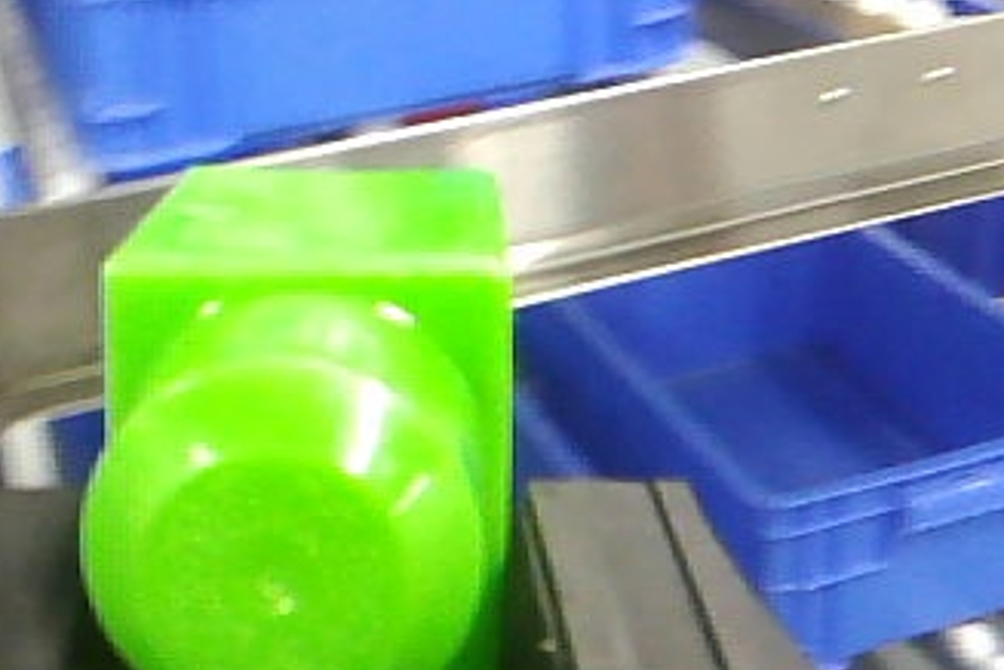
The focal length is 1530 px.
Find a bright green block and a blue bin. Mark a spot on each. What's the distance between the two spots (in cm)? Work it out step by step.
Bright green block: at (305, 480), depth ≈ 9.0 cm
Blue bin: at (953, 496), depth ≈ 105.3 cm
Difference across the image ≈ 50.3 cm
Depth difference = 105.3 - 9.0 = 96.3 cm
Straight-line distance = sqrt(difference across the image^2 + depth difference^2) = sqrt(50.3^2 + 96.3^2) = 108.6 cm
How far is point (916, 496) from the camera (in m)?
1.024
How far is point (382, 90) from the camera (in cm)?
74.9
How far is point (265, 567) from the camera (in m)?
0.091
